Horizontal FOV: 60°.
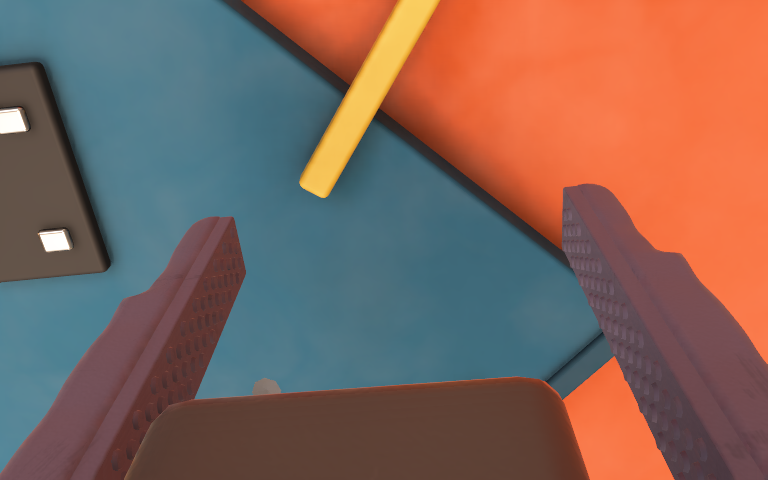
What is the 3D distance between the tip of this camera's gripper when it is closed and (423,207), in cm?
5.1

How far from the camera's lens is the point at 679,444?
0.097m

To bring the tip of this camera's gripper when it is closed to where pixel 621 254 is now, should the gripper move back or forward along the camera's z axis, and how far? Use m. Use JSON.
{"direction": "back", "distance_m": 0.039}

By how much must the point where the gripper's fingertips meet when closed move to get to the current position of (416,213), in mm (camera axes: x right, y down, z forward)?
(7, -6, 50)

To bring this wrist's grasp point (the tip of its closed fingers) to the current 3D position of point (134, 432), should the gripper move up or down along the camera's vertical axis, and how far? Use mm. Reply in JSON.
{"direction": "down", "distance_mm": 32}

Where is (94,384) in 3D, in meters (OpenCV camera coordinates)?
(-0.047, 0.023, 0.108)

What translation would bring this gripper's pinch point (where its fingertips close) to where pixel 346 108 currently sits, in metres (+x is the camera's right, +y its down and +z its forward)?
(-0.015, -0.036, 0.026)

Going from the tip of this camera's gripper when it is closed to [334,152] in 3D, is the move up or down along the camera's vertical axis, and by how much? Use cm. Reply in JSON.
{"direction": "up", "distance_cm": 2.4}

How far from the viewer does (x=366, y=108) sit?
195 mm

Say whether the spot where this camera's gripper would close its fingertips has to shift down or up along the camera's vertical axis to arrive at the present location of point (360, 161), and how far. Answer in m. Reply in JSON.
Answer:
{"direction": "up", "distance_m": 0.023}

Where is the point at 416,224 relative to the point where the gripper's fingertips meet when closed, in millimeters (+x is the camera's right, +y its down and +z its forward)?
(7, -3, 52)

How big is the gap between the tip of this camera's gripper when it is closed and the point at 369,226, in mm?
53

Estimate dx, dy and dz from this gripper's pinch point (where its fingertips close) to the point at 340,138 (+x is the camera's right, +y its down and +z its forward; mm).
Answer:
(-17, -28, 29)

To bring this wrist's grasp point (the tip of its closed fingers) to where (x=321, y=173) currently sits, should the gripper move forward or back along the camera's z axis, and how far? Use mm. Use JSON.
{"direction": "forward", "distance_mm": 33}

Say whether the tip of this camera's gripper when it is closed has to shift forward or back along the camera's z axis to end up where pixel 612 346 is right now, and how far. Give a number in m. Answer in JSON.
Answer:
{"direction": "back", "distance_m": 0.042}

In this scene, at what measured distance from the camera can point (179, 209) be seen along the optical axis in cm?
21.9

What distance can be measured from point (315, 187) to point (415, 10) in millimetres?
59

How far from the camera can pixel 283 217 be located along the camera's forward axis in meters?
0.220
